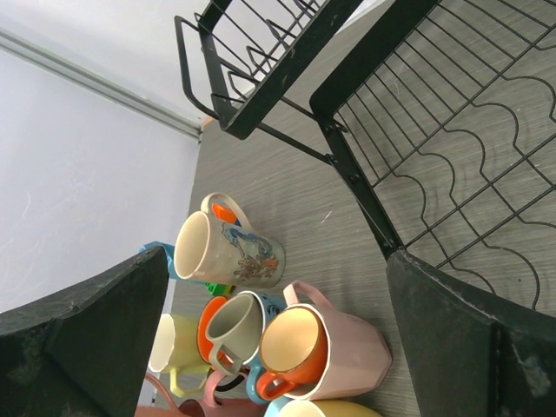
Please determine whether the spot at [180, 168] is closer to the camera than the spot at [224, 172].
No
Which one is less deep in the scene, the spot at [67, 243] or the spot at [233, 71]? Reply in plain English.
The spot at [233, 71], I think.
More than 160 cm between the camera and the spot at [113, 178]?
No
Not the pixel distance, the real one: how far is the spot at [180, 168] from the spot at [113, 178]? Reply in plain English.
17 cm or so.
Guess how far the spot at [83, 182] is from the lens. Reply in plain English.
That's 81 cm.
